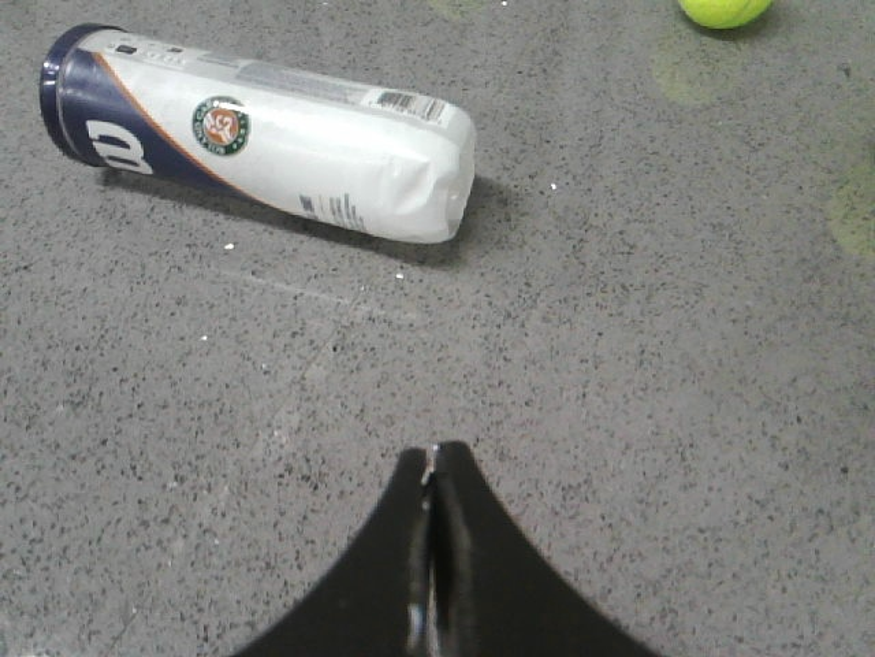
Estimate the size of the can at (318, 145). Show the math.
Physical span ≈ 22.0 cm
Edge pixels: (41, 78), (471, 182)
Apparent span = √((471 - 41)² + (182 - 78)²) = 442 px
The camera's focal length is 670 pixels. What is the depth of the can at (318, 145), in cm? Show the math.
Depth = focal length · physical span / apparent span = 670 · 22.0 / 442 = 33.3 cm
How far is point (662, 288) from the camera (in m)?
0.349
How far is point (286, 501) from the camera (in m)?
0.281
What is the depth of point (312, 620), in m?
0.066
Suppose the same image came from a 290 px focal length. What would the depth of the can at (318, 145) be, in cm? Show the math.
Depth = focal length · physical span / apparent span = 290 · 22.0 / 442 = 14.4 cm
